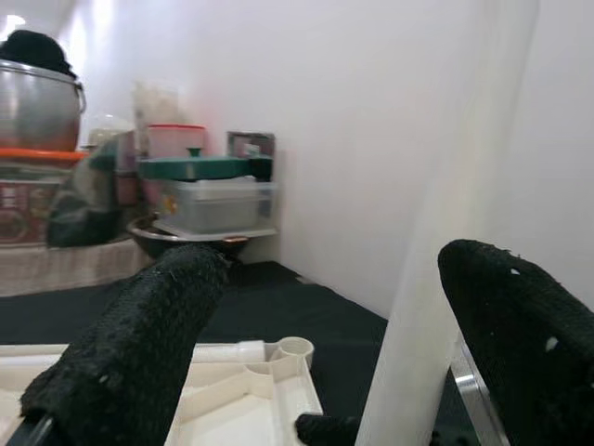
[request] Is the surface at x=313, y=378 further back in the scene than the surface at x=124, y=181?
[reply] No
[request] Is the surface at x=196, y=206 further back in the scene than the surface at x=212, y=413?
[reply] Yes
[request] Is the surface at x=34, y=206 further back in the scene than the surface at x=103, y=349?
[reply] Yes
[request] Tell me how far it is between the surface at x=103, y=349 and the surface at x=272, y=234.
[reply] ~39.6 inches
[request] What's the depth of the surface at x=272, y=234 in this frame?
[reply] ~41.9 inches
